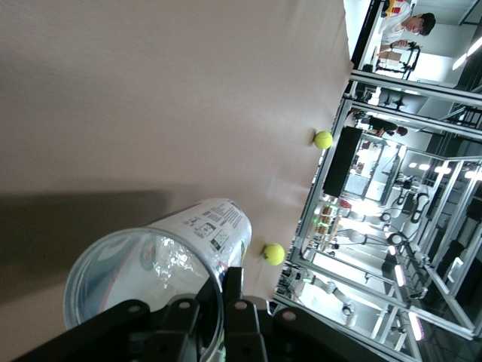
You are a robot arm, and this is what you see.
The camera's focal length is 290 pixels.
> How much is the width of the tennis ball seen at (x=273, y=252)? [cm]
Approx. 6.6 centimetres
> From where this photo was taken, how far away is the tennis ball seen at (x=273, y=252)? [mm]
Approx. 900 millimetres
